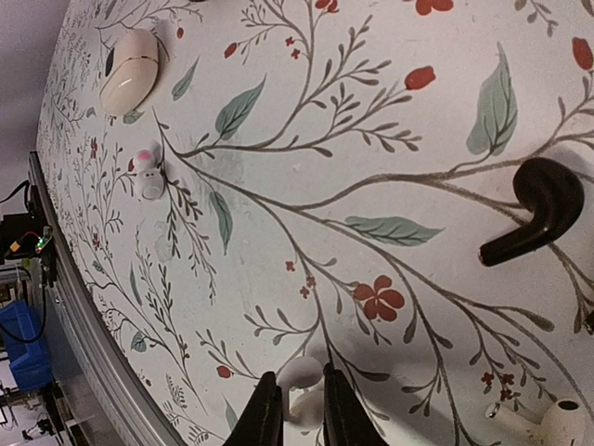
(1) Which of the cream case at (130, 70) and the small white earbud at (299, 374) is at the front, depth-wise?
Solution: the small white earbud
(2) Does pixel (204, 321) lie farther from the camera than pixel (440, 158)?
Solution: yes
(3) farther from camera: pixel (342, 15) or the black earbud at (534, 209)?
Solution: pixel (342, 15)
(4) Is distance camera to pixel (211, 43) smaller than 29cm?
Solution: yes
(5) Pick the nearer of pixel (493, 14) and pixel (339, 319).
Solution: pixel (493, 14)
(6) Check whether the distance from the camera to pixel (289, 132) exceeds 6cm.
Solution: yes
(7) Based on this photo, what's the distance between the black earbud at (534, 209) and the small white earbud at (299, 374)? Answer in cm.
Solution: 8.3cm
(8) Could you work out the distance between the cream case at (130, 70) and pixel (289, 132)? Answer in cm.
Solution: 10.4cm
